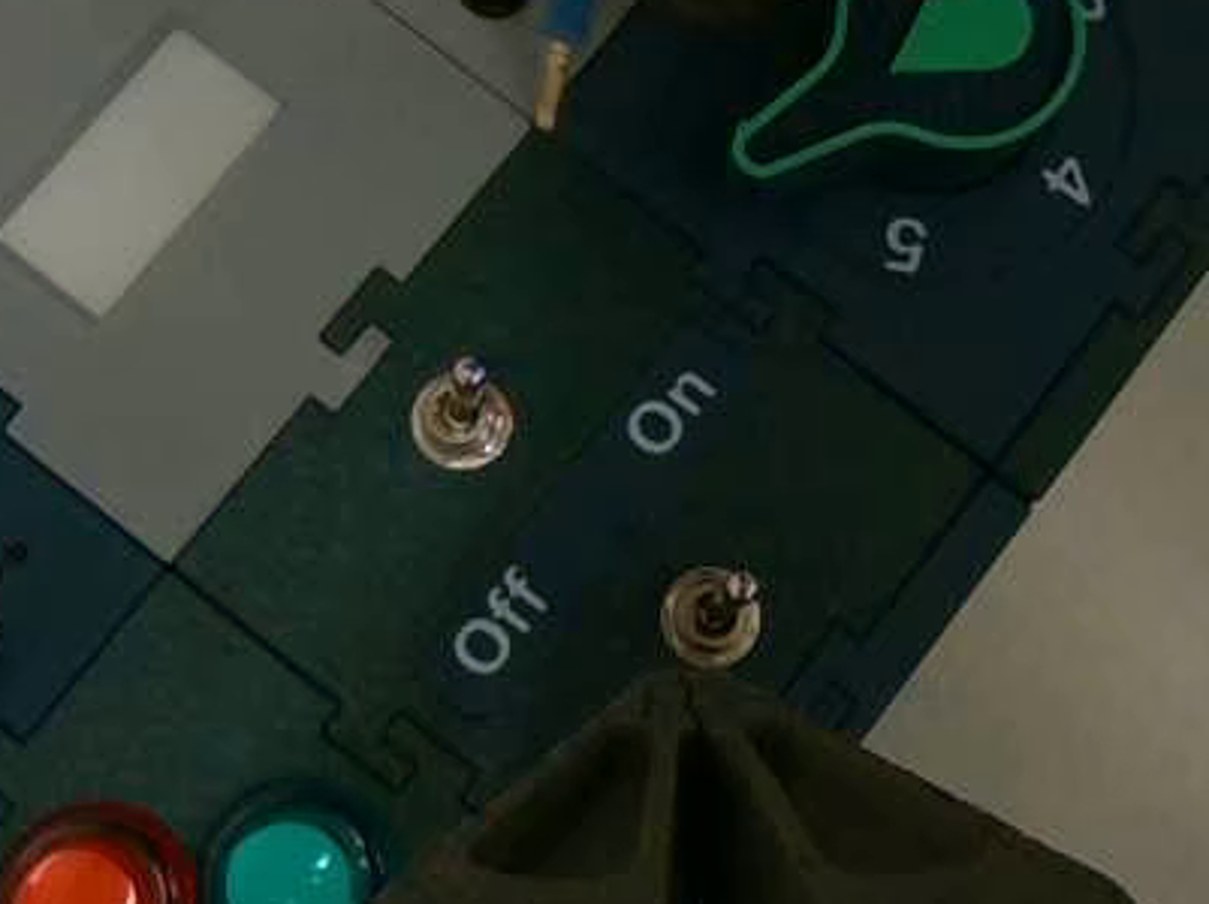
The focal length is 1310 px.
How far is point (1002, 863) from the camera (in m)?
0.090
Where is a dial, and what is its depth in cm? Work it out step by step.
Pixel: (960, 34)
Endpoints: (735, 153), (1082, 9)
Apparent size = √((1082 - 735)² + (153 - 9)²) = 376 px
Real size ≈ 6.1 cm
Depth = focal length · real size / apparent size = 1310 · 6.1 / 376 = 21.3 cm
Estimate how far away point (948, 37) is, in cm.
21.3
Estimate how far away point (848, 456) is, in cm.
22.5
